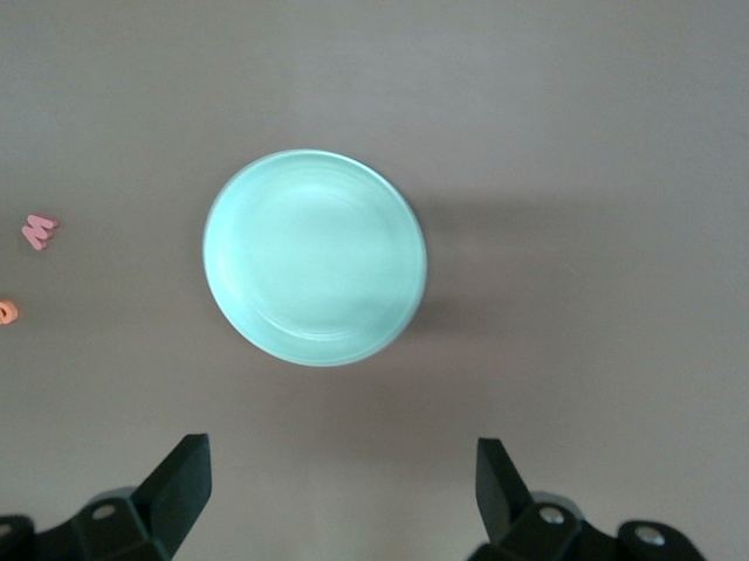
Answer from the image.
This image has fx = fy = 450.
the blue plate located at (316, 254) above/below tool axis (wrist cam):
up 0.06 m
gripper advance needed to reach the blue plate:
0.26 m
sideways move to the blue plate:
left 0.04 m
